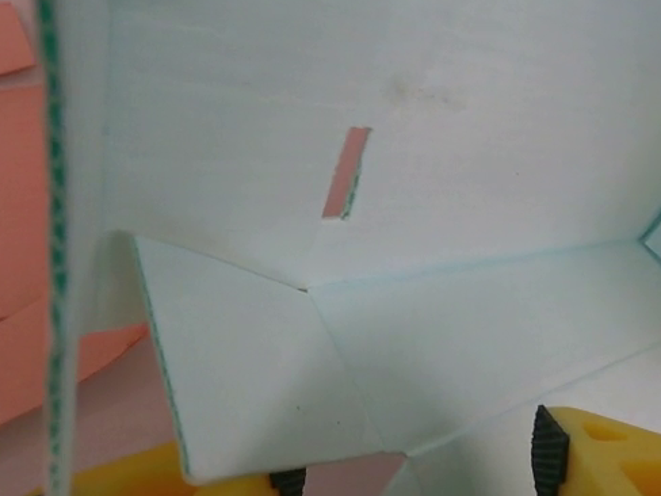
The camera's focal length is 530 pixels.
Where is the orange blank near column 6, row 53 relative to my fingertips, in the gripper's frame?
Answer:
Left 176 millimeters / up 45 millimeters / forward 166 millimeters
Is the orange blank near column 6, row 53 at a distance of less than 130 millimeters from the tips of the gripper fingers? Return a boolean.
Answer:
False
